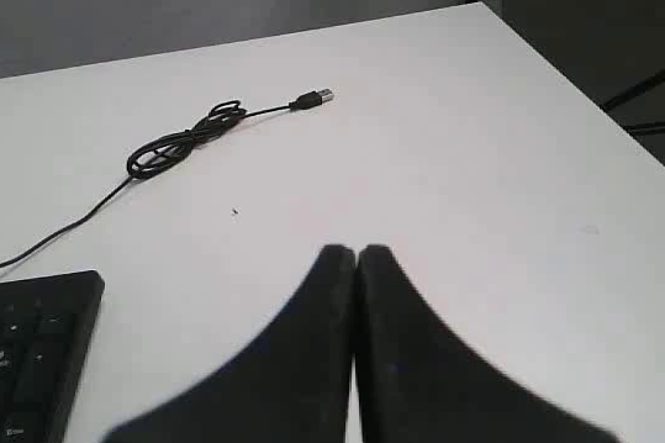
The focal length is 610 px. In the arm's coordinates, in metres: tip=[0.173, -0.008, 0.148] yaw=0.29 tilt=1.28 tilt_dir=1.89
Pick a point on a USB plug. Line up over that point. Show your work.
USB plug: pixel (315, 100)
Going straight down, the gripper lands: below the image
Error right in the image ≈ -0.043 m
Error up in the image ≈ 0.367 m
Image right, in the arm's axes = (cos(yaw), sin(yaw)) = (cos(0.29), sin(0.29)) = (0.958, 0.286)
Image up, in the arm's axes = (-sin(yaw), cos(yaw)) = (-0.286, 0.958)
Move = error right * image right + error up * image up = -0.043 * (0.958, 0.286) + 0.367 * (-0.286, 0.958) = (-0.146, 0.339) m
Goal = tip + move = (0.173, -0.008) + (-0.146, 0.339) = (0.027, 0.331) m
Distance to move = sqrt((-0.146)^2 + 0.339^2) = 0.369 m
Lined up to begin with (within 0.02 m)? 0.369 >= 0.02, so no
